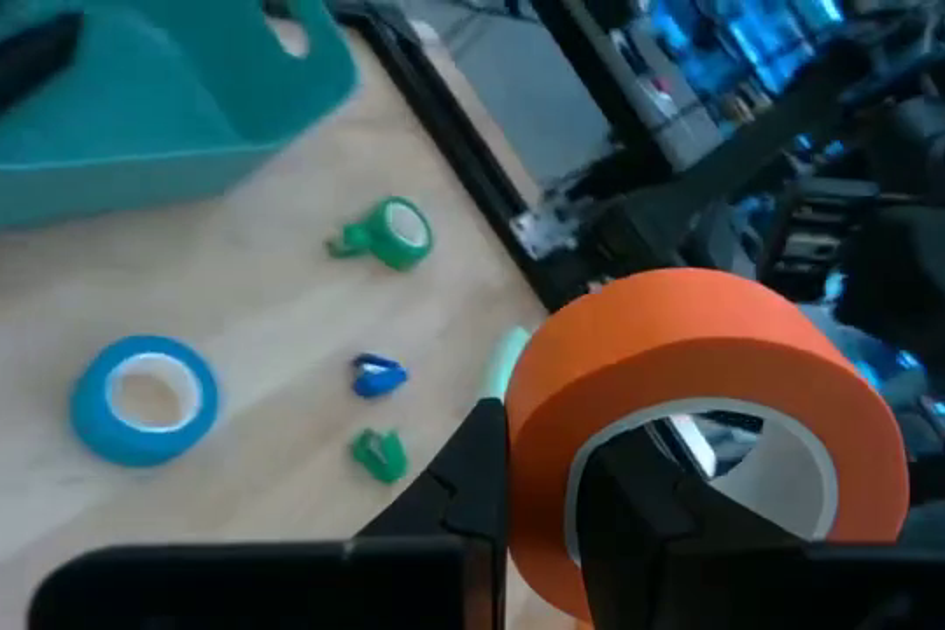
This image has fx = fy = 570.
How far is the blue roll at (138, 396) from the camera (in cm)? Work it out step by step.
Physical span ≈ 6.0 cm
Edges: (98, 356), (189, 447)
Apparent span = √((189 − 98)² + (447 − 356)²) = 129 px
Depth = focal length × physical span / apparent span = 570 × 6.0 / 129 = 26.5 cm
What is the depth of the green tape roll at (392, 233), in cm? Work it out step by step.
Physical span ≈ 5.5 cm
Edges: (364, 217), (403, 270)
Apparent span = √((403 − 364)² + (270 − 217)²) = 66 px
Depth = focal length × physical span / apparent span = 570 × 5.5 / 66 = 47.5 cm
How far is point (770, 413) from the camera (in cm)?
8.5
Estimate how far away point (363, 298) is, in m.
0.448
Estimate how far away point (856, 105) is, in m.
0.359
